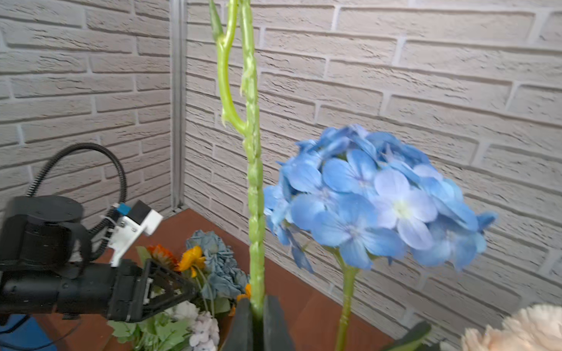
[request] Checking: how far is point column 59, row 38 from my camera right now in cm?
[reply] 50.9 centimeters.
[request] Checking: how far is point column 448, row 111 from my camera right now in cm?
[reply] 48.8 centimeters.
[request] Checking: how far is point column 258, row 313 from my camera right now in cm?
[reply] 8.5 centimeters.
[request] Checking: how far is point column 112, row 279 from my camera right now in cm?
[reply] 31.2 centimeters.
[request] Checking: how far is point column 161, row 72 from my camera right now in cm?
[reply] 75.2 centimeters.
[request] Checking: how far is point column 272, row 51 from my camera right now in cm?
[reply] 62.2 centimeters.
